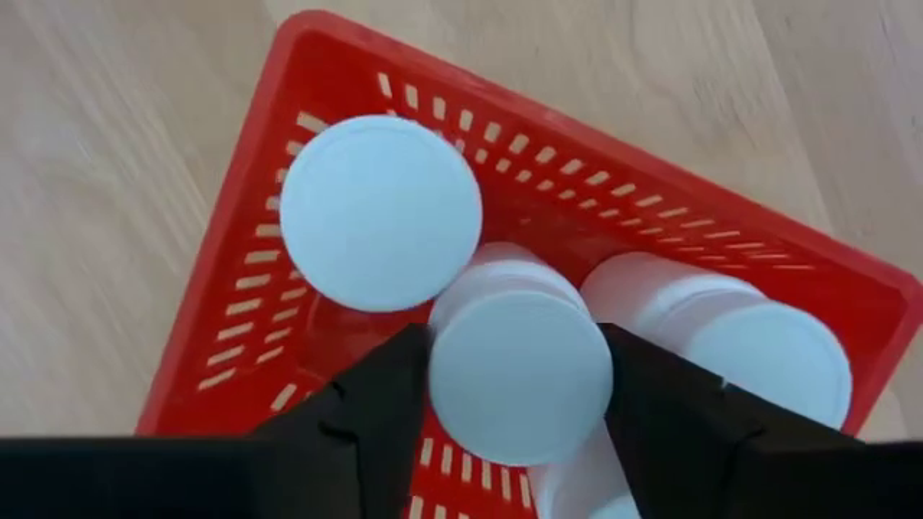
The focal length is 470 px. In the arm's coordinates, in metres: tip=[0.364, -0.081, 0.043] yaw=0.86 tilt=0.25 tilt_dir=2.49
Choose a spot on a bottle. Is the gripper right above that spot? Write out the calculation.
Bottle: pixel (519, 378)
Where the gripper would land: (508, 340)
Gap right in the image ≈ 0.000 m
Gap up in the image ≈ 0.000 m
Image right, in the arm's axes = (cos(yaw), sin(yaw)) = (cos(0.86), sin(0.86)) = (0.652, 0.758)
Image up, in the arm's axes = (-sin(yaw), cos(yaw)) = (-0.758, 0.652)
Move = gap right × image right + gap up × image up = 0.000 × (0.652, 0.758) + 0.000 × (-0.758, 0.652) = (0.000, 0.000) m
Goal = tip + move = (0.364, -0.081) + (0.000, 0.000) = (0.364, -0.081) m
Distance to move = √(0.000² + 0.000²) = 0.000 m
Lined up (within 0.02 m)? 0.000 < 0.02, so yes
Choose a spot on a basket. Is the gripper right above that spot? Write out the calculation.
Basket: pixel (276, 290)
Where the gripper would land: (508, 340)
Gap right in the image ≈ -0.062 m
Gap up in the image ≈ 0.009 m
Image right, in the arm's axes = (cos(yaw), sin(yaw)) = (cos(0.86), sin(0.86)) = (0.652, 0.758)
Image up, in the arm's axes = (-sin(yaw), cos(yaw)) = (-0.758, 0.652)
Move = gap right × image right + gap up × image up = -0.062 × (0.652, 0.758) + 0.009 × (-0.758, 0.652) = (-0.047, -0.041) m
Goal = tip + move = (0.364, -0.081) + (-0.047, -0.041) = (0.317, -0.122) m
Distance to move = √((-0.047)² + (-0.041)²) = 0.062 m
Lined up (within 0.02 m)? 0.062 ≥ 0.02, so no
